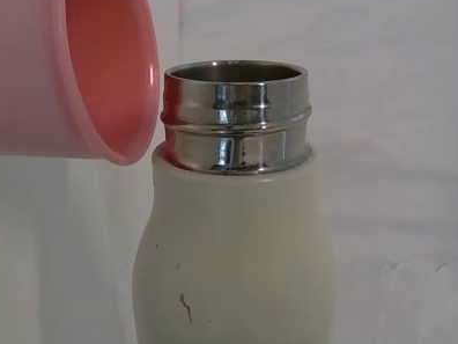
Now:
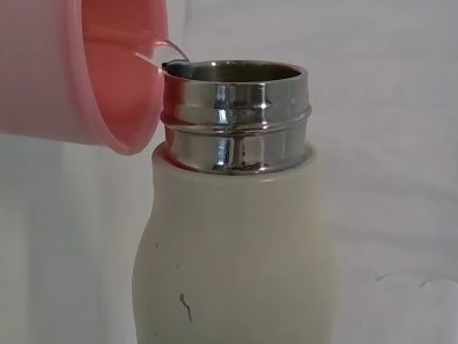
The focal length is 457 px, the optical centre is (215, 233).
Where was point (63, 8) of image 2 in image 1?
[48, 32]
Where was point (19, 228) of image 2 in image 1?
[30, 244]
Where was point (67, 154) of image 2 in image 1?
[72, 168]
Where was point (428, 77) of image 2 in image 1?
[426, 60]
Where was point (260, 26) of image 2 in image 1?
[254, 24]
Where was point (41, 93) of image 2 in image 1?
[35, 114]
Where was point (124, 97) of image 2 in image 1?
[118, 110]
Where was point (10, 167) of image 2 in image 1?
[17, 185]
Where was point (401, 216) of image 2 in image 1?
[410, 201]
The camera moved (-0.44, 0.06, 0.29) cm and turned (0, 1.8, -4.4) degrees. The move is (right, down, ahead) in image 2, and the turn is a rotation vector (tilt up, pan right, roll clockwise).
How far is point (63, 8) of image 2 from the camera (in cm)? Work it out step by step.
Same point in image 1: (48, 32)
Lens distortion: small
With the camera's turn undone = (48, 32) rotated by (0, -1.8, 4.4) degrees = (48, 17)
Disparity in x = 48 - 63 = -15 px
Pixels from centre = 48 - 215 = -167 px
Depth = (focal length * move right - pixels from centre * move ahead) / disparity = (457 * (-0.44) - (-167) * 0.29) / (-15) = (-201.08 - (-48.43)) / (-15) = -152.65 / (-15) = 10.2 cm
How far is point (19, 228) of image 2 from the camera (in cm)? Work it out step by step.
Same point in image 1: (30, 244)
Lens distortion: small
With the camera's turn undone = (30, 244) rotated by (0, -1.8, 4.4) degrees = (13, 229)
Disparity in x = 13 - 19 = -6 px, too small to triangulate
Depth by eye ~ 22.2 cm
